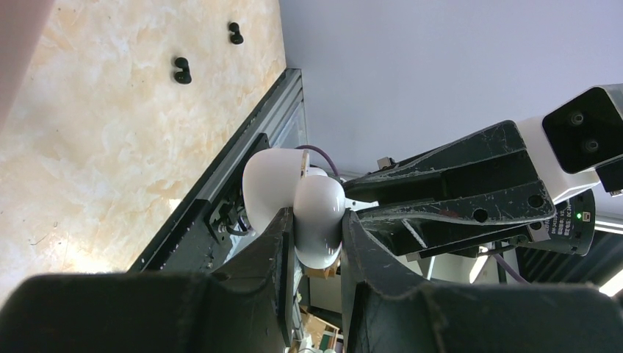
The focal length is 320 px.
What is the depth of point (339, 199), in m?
0.131
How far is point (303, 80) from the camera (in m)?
0.712
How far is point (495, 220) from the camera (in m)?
0.181
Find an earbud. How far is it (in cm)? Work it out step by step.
Position in the image: (182, 77)
Edges: (182, 57), (182, 83)
Span in pixels = 83 - 57 = 26 px
Actual span ~ 2.6 cm
Distance from the camera = focal length * actual span / span in pixels = 320 * 2.6 / 26 = 32.0 cm
